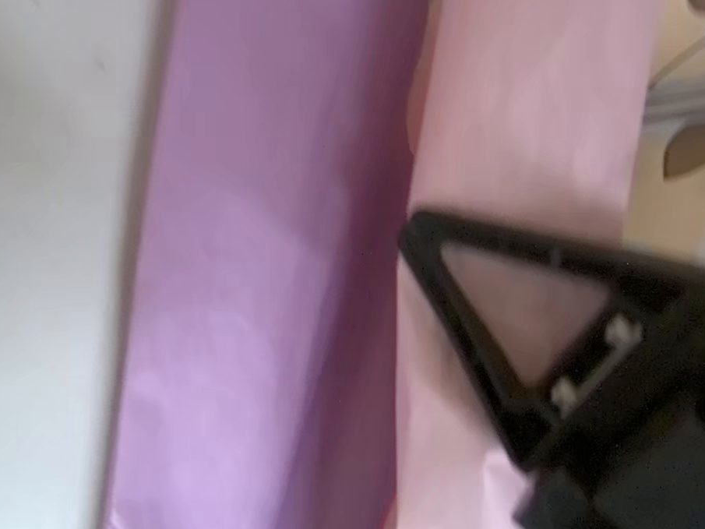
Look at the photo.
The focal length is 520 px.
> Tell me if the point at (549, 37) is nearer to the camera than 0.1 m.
no
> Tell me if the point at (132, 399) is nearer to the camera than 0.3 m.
yes
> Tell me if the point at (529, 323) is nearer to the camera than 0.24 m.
yes
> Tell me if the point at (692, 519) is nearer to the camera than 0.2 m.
yes
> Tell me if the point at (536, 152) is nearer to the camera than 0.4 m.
yes
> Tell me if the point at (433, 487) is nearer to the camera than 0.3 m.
yes
